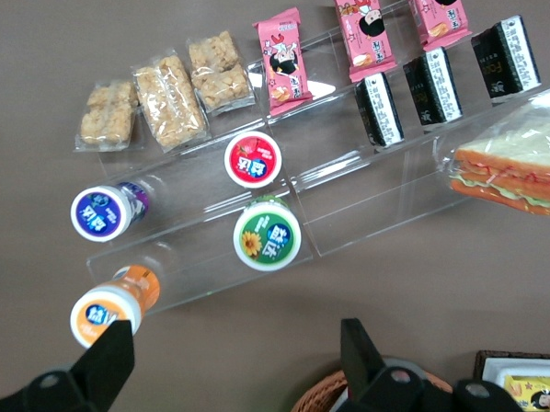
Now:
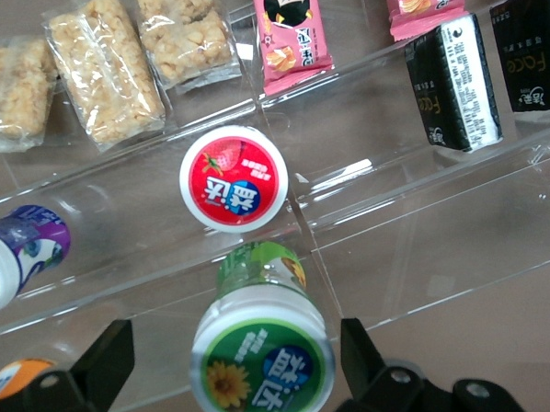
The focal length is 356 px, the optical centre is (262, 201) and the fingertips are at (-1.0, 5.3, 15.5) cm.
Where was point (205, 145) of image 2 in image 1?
[238, 141]
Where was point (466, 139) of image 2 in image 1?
[383, 139]
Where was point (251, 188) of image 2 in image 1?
[262, 163]
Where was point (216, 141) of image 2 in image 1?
[244, 138]
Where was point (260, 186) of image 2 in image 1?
[267, 162]
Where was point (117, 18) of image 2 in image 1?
[178, 69]
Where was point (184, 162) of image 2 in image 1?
[226, 149]
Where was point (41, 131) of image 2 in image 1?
[128, 139]
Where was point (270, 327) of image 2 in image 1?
[270, 215]
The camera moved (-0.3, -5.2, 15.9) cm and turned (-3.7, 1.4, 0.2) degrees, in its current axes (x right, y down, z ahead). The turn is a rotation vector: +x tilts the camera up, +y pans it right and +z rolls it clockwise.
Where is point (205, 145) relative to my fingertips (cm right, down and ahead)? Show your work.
In image 1: (238, 141)
Lens distortion: small
Without the rotation = (238, 141) rotated by (3.7, -1.4, -0.2) degrees = (229, 117)
Disparity in y = 117 − 145 = -28 px
Pixels from centre = 117 − 201 = -84 px
Depth = (focal length × move down − pixels from centre × move ahead) / disparity = (356 × (-5.2) − (-84) × 15.9) / (-28) = (-1851.2 − (-1335.6)) / (-28) = -515.6 / (-28) = 18.4 cm
Right of the camera = (x − centre x) × depth / focal length = (205 − 262) × 18.4 / 356 = -2.9 cm
Down from the camera = (y − centre y) × depth / focal length = (145 − 201) × 18.4 / 356 = -2.9 cm
From the fingertips = (right, down, depth) − fingertips = (-2.9, -2.9, 18.4) − (-1.0, 5.3, 15.5) = (-1.9, -8.2, 2.9) cm
If I closed now, would that point be between the fingertips? no
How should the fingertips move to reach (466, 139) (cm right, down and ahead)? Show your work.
In image 1: (383, 139)
Lens distortion: small
Without the rotation = (383, 139) rotated by (3.7, -1.4, -0.2) degrees = (375, 115)
Disparity in x = 375 − 466 = -91 px
Pixels from centre = 375 − 262 = 113 px
Depth = (focal length × move right − pixels from centre × move ahead) / disparity = (356 × (-0.3) − 113 × 15.9) / (-91) = (-106.8 − 1796.7) / (-91) = -1903.5 / (-91) = 20.9 cm
Right of the camera ≈ 12.1 cm
Down from the camera ≈ -3.7 cm
From the fingertips = (right, down, depth) − fingertips = (12.1, -3.7, 20.9) − (-1.0, 5.3, 15.5) = (13.1, -9.0, 5.4) cm
If I closed now, would that point be between the fingertips? no
